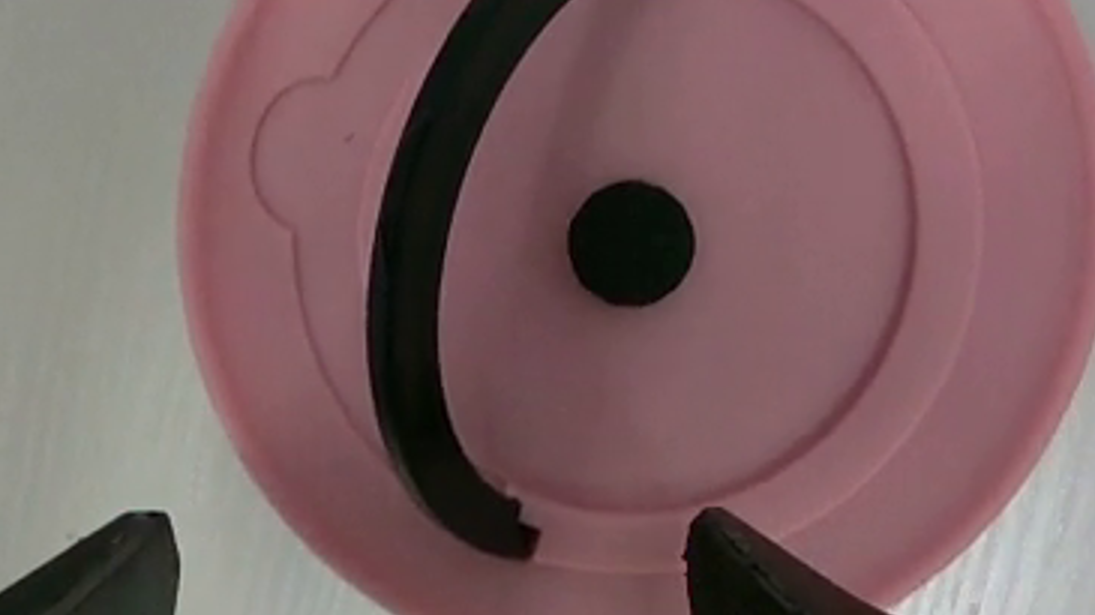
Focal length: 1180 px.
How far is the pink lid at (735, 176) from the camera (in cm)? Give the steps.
Real span ≈ 12.7 cm
Edges: (201, 365), (1087, 53)
Span in the image = √((1087 − 201)² + (365 − 53)²) = 939 px
Depth = focal length × real span ÷ span in the image = 1180 × 12.7 ÷ 939 = 16.0 cm
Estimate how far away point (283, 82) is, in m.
0.16
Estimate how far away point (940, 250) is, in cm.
15.9
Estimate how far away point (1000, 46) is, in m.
0.15
